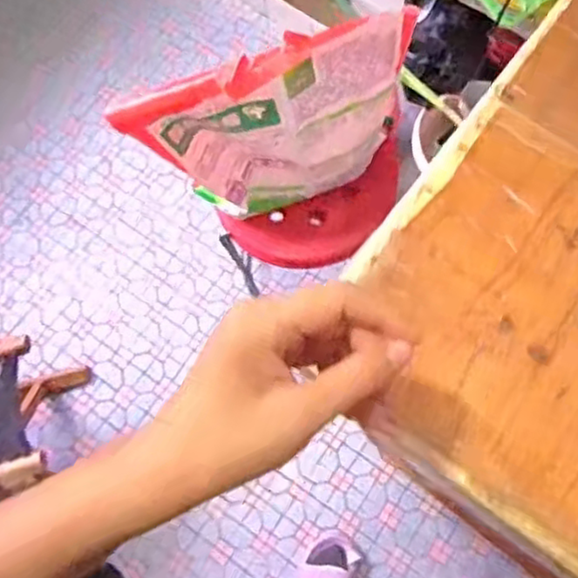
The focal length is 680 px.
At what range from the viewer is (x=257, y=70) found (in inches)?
27.07

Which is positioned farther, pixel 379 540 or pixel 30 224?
pixel 30 224

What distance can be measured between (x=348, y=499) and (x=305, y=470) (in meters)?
0.104

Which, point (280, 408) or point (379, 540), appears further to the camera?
point (379, 540)

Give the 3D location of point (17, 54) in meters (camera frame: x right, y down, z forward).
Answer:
(-0.680, -0.609, 1.850)

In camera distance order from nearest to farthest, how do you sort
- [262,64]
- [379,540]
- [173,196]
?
1. [262,64]
2. [379,540]
3. [173,196]

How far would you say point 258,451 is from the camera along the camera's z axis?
317 millimetres

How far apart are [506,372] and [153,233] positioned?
125.0 cm

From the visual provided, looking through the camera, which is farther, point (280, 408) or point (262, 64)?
point (262, 64)

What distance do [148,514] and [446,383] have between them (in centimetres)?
22.2

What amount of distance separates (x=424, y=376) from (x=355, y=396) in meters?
0.158

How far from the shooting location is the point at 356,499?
1396mm

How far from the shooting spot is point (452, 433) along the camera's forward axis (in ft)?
1.498

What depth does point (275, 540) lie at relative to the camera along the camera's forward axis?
4.567 ft

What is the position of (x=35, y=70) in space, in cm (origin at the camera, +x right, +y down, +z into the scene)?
(-62.2, -55.9, 181.4)

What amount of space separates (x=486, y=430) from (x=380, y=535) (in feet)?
3.284

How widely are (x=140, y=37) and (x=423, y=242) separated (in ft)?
4.939

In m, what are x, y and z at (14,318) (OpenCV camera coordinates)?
(-0.575, 0.056, 1.604)

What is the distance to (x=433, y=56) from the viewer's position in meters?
1.261

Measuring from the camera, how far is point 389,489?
139.3 cm

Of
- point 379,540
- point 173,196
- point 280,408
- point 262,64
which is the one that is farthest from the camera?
point 173,196

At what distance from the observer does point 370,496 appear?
1395 millimetres

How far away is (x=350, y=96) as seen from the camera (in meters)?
0.845
